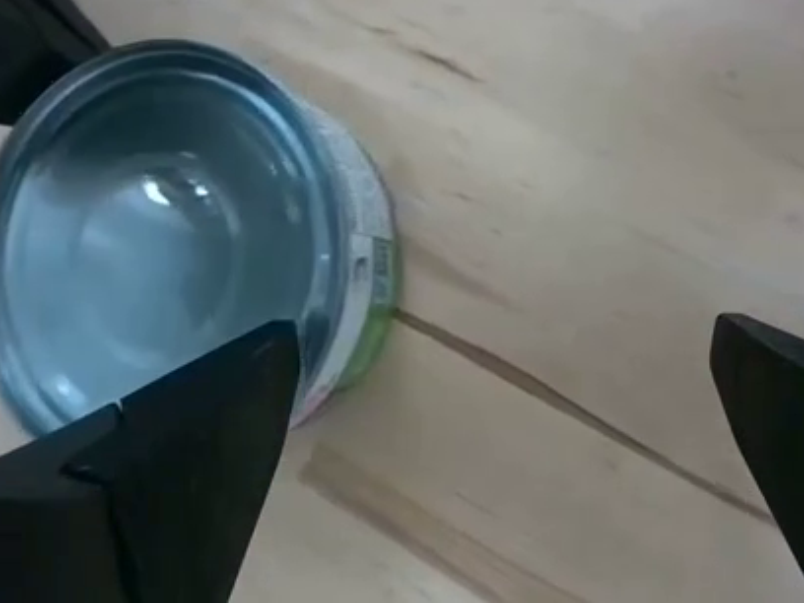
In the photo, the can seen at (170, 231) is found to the left of the gripper.
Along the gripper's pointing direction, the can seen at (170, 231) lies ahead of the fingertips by 3.3 cm.
